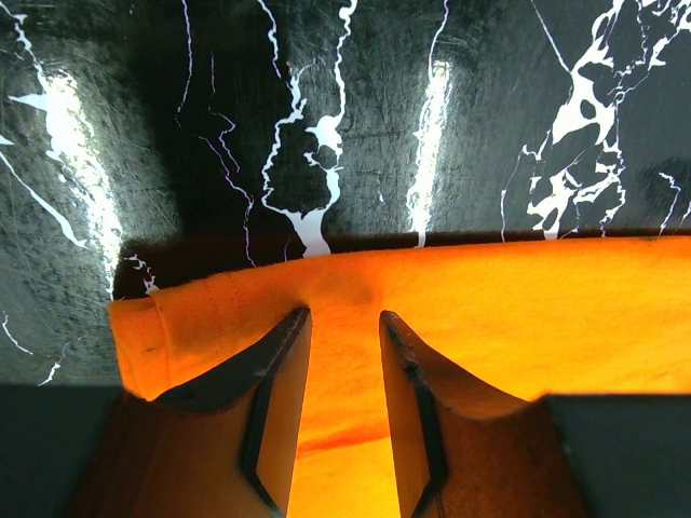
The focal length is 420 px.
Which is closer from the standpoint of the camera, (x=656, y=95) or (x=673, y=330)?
(x=656, y=95)

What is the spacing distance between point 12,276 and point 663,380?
0.320m

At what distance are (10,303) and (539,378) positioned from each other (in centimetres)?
21.7

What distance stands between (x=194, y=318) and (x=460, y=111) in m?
0.103

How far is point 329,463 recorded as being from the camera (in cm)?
20.0

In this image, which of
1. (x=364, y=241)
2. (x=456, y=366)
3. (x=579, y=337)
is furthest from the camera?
(x=579, y=337)

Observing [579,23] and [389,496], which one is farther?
[389,496]

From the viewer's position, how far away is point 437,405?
0.219 ft

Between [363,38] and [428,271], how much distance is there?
80 millimetres

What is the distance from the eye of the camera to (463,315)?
6.72 inches

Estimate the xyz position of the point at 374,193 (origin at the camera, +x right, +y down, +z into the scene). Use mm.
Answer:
(9, -22, 134)

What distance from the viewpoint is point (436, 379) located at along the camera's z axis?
0.083m

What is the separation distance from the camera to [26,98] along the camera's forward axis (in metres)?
0.091

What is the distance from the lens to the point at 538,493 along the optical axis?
0.033 m

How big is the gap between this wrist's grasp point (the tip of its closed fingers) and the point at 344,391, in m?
0.041

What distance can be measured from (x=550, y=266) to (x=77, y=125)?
0.168 m

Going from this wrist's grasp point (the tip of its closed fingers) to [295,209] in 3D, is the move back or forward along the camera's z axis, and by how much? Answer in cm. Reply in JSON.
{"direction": "back", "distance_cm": 2.2}

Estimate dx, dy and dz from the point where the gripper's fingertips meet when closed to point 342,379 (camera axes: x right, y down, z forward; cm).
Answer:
(0.0, 2.7, 1.9)

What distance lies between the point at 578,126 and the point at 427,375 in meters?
0.113

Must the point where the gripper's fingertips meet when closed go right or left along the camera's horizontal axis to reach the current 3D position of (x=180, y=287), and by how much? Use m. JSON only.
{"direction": "left", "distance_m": 0.048}

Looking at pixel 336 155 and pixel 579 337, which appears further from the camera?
pixel 579 337

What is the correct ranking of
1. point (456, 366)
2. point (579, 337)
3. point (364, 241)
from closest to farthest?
point (456, 366) < point (364, 241) < point (579, 337)

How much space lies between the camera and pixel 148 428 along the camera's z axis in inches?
1.53

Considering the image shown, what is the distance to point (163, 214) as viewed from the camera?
4.52 inches

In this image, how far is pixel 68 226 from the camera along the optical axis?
108 millimetres

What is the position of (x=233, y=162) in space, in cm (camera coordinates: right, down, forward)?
(-3.1, -2.7, 11.4)

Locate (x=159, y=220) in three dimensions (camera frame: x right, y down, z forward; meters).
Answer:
(-0.052, -0.012, 0.116)
